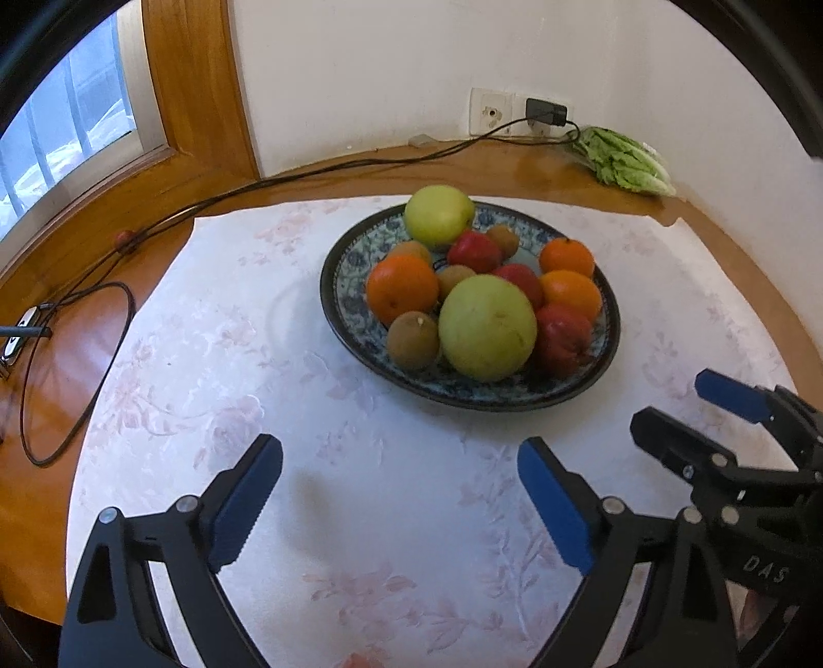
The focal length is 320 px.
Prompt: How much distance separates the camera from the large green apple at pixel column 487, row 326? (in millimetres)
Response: Approx. 112 millimetres.

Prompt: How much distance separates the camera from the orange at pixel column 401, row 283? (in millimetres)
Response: Approx. 139 millimetres.

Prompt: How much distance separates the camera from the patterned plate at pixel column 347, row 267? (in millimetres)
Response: Approx. 183 millimetres.

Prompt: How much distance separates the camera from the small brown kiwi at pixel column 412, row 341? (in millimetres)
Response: Approx. 130 millimetres.

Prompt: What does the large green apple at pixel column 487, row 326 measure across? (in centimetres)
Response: Approx. 4 centimetres.

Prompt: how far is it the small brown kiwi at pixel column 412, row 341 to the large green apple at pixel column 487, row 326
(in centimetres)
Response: Approx. 3 centimetres.

